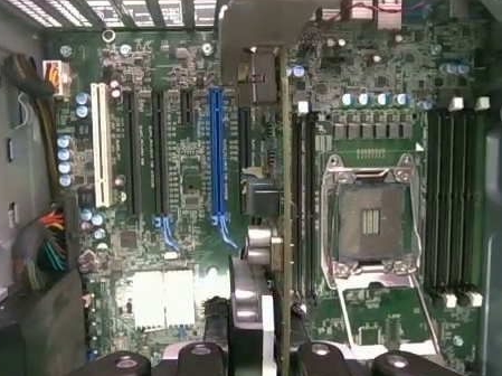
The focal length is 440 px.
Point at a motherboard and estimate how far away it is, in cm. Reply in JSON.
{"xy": [162, 154], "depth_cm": 31.2}
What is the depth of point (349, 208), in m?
0.33
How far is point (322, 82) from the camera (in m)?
0.32
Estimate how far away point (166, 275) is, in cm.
32.5
